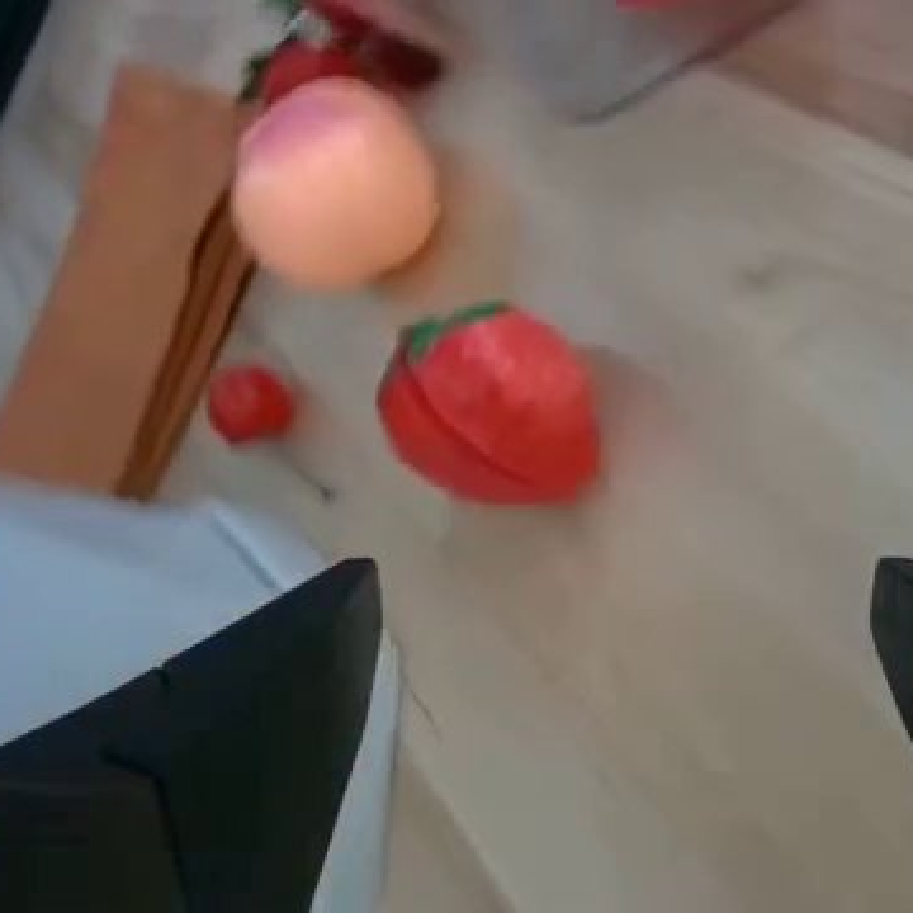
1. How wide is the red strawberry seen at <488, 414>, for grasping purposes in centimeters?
4.5 centimeters
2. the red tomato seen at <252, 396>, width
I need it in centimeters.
2.4 centimeters
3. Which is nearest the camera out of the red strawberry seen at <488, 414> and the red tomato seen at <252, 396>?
The red strawberry
